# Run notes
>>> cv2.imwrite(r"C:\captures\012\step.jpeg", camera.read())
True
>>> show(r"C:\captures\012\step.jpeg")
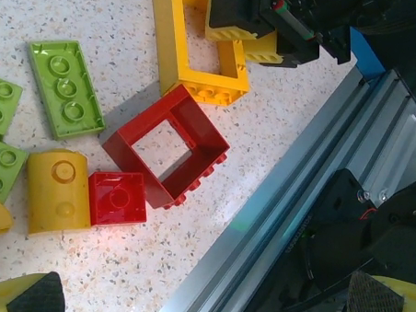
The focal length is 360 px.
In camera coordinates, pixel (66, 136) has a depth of 22.1 cm.
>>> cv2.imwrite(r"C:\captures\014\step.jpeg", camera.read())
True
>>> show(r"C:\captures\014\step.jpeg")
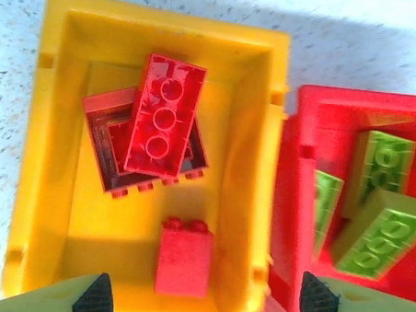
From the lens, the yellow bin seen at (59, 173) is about 18.8 cm away.
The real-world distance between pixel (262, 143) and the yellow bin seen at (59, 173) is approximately 10.8 cm.
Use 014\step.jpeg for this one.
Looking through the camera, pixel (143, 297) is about 21.0 cm away.
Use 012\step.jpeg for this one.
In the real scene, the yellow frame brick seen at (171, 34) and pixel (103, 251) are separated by 16.3 cm, point to point.
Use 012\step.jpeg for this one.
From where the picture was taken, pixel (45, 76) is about 22.8 cm away.
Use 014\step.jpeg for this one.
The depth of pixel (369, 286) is 26.6 cm.
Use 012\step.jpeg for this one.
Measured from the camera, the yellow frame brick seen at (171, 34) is 27.1 cm away.
